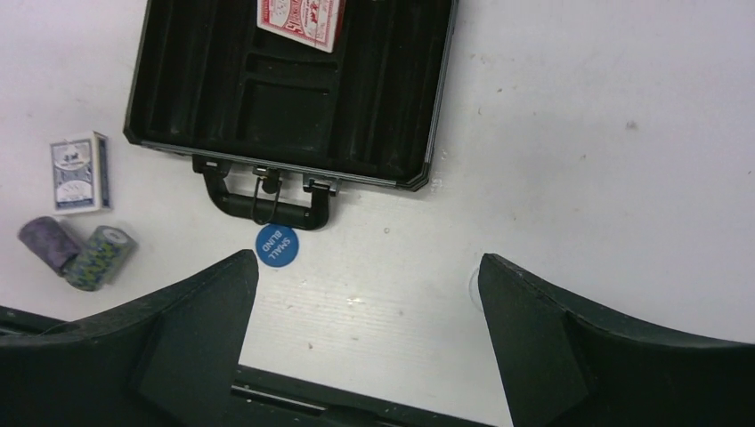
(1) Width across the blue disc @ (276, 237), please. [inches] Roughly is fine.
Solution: 2 in
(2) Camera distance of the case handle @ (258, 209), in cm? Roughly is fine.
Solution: 41 cm
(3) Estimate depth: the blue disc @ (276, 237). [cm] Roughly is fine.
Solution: 42 cm
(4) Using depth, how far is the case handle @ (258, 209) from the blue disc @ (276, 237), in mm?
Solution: 38 mm
